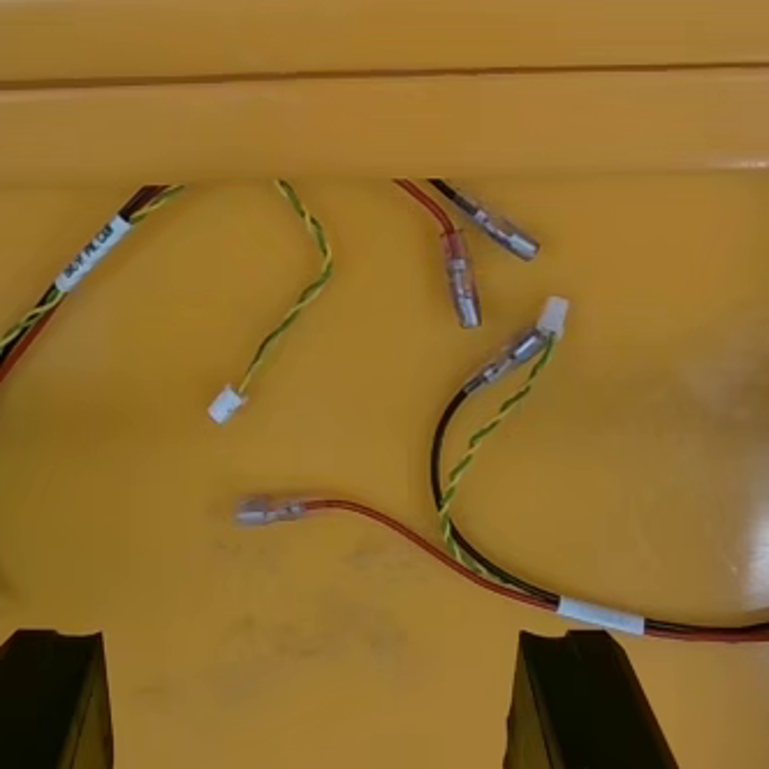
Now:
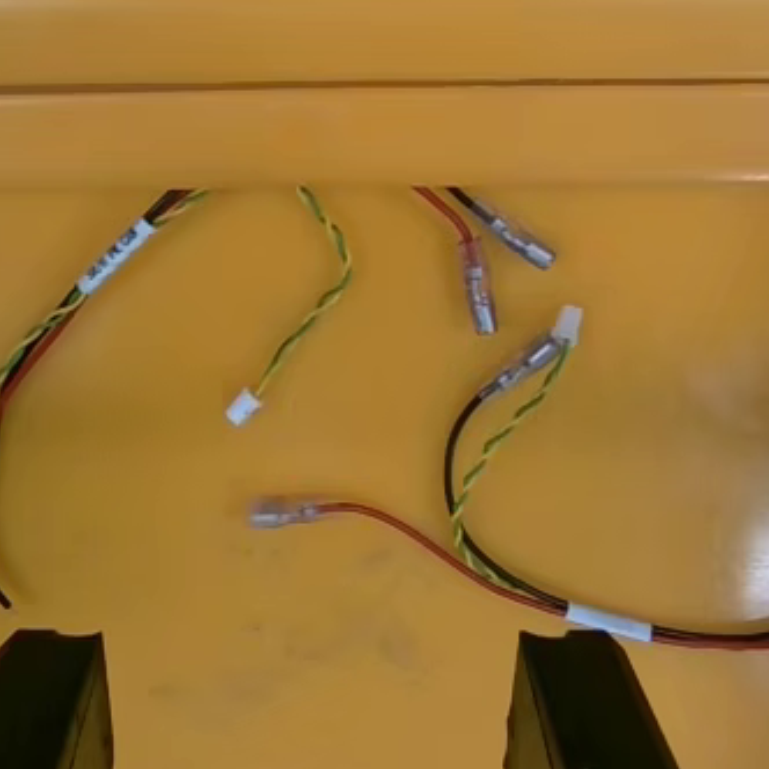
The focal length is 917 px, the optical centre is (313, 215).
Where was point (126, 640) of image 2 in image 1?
[114, 640]
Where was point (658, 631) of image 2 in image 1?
[652, 624]
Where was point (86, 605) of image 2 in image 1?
[73, 605]
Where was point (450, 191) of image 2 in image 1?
[432, 182]
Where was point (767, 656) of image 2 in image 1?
[762, 648]
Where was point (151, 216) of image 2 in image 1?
[127, 213]
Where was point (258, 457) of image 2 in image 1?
[242, 454]
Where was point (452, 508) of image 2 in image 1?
[440, 503]
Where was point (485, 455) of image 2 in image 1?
[471, 450]
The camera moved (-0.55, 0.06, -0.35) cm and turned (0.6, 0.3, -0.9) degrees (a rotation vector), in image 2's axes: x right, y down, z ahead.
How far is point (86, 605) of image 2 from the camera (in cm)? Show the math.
Same point in image 1: (73, 605)
Lens distortion: small
Without the rotation = (73, 605) rotated by (-0.6, -0.3, 0.9) degrees = (61, 613)
Shift in x = 61 - 86 = -25 px
Pixels from centre = 61 - 313 = -252 px
Depth = (focal length * move right - pixels from centre * move ahead) / shift = (917 * (-0.55) - (-252) * (-0.35)) / (-25) = (-504.35 - 88.2) / (-25) = -592.55 / (-25) = 23.7 cm
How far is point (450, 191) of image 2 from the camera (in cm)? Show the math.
Same point in image 1: (432, 182)
Lens distortion: small
Without the rotation = (432, 182) rotated by (-0.6, -0.3, 0.9) degrees = (428, 193)
Shift in x = 428 - 450 = -22 px
Pixels from centre = 428 - 313 = 115 px
Depth = (focal length * move right - pixels from centre * move ahead) / shift = (917 * (-0.55) - 115 * (-0.35)) / (-22) = (-504.35 - (-40.25)) / (-22) = -464.1 / (-22) = 21.1 cm
